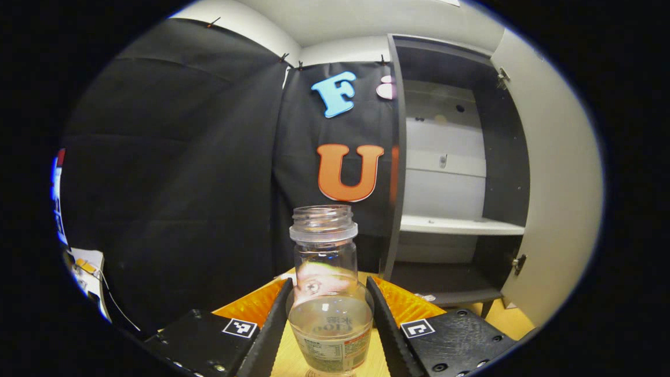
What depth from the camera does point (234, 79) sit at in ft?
2.17

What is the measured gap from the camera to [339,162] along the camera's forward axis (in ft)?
2.76

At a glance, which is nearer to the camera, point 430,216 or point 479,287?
point 479,287

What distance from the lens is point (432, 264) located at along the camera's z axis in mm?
502

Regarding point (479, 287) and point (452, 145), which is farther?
point (452, 145)

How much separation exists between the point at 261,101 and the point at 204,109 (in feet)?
1.03

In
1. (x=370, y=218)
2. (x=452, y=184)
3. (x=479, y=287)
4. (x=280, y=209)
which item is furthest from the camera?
(x=280, y=209)

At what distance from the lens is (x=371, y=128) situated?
0.83 metres

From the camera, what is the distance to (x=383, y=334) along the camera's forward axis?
0.07 meters

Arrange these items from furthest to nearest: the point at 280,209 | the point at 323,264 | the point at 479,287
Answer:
the point at 280,209 > the point at 479,287 > the point at 323,264

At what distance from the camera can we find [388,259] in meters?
0.32

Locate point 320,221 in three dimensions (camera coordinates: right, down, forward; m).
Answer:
(-0.008, 0.020, 0.097)

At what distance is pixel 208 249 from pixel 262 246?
287 mm

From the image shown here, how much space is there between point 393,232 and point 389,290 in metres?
0.22

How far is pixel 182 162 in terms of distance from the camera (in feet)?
1.83

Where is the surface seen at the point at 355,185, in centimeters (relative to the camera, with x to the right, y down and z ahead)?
(9.1, -1.6, 81.3)

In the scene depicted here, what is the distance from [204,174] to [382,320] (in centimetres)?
81.6

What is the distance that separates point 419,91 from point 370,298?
2.569 ft

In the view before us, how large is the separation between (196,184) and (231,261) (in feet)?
1.43

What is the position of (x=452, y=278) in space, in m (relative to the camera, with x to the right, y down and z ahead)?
(0.335, 0.283, 0.390)

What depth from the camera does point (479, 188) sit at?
20.14 inches

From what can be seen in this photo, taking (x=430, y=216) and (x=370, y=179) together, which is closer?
(x=430, y=216)

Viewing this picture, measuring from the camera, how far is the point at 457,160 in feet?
1.76
